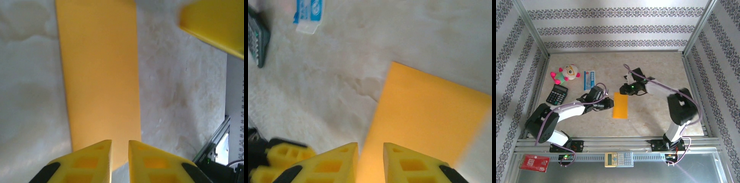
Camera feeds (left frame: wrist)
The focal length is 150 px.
Question: Looking at the image, how far left or right of the fingertips is the sheet seen at (99, 76)?
(1) left 22 mm (2) right 22 mm
Answer: 1

Question: In the direction the gripper is pointing, how far off is the sheet seen at (99, 76)?
(1) 138 mm (2) 75 mm
Answer: 2

